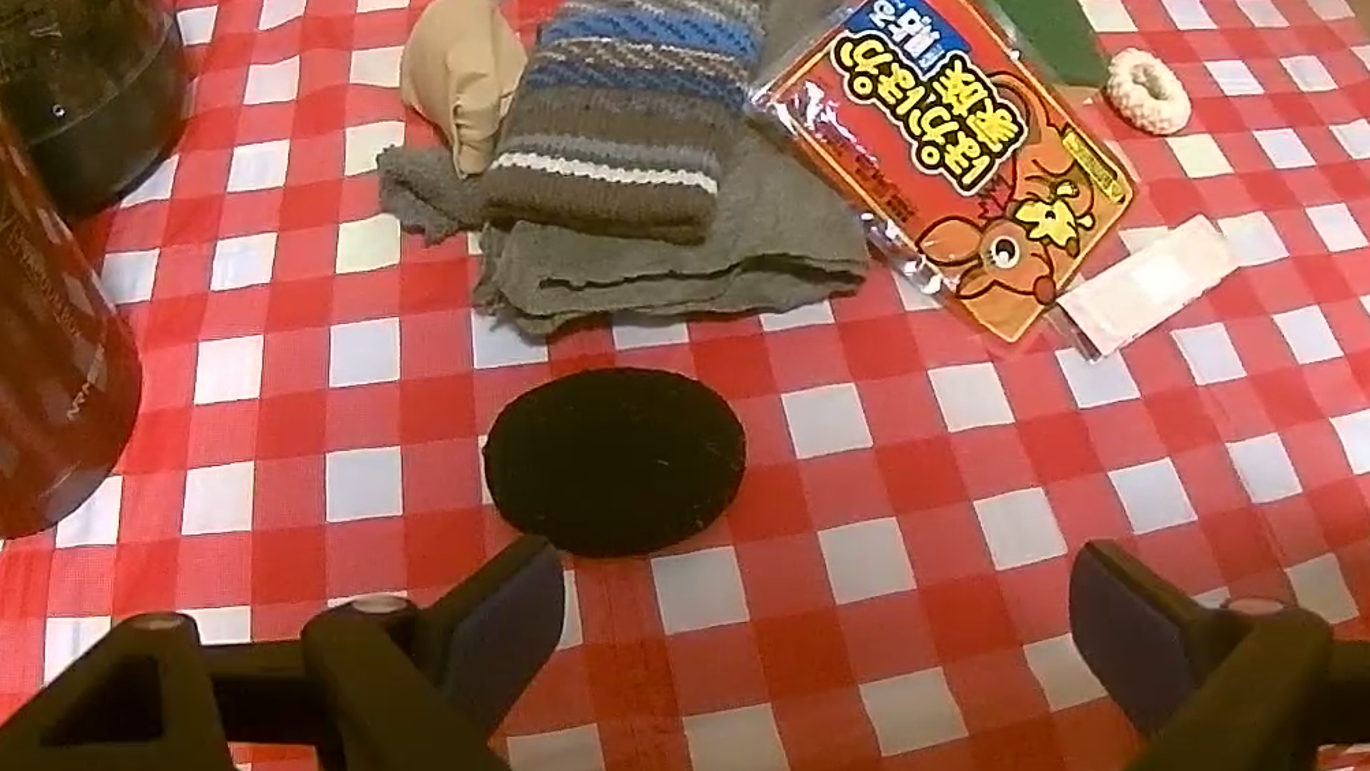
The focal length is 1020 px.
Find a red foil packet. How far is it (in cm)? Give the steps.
Pixel: (959, 137)
Endpoints: (840, 13), (1074, 289)
Apparent size = √((1074 − 840)² + (289 − 13)²) = 362 px
Physical size ≈ 14.7 cm
Distance = focal length × physical size / apparent size = 1020 × 14.7 / 362 = 41.4 cm
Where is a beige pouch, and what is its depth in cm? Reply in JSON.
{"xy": [460, 69], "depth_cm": 38.7}
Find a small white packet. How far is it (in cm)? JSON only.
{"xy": [1143, 287], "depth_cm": 39.6}
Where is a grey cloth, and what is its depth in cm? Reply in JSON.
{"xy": [713, 260], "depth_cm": 36.5}
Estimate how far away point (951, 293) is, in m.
0.394
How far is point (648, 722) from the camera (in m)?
0.287
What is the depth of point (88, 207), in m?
0.367
